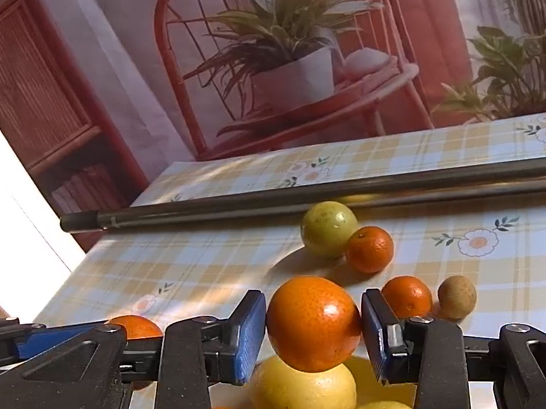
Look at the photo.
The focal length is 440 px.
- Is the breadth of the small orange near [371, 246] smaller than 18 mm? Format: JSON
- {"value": false}
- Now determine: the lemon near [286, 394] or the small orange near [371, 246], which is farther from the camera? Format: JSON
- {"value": "small orange"}
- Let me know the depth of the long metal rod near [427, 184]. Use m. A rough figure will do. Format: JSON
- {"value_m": 0.37}
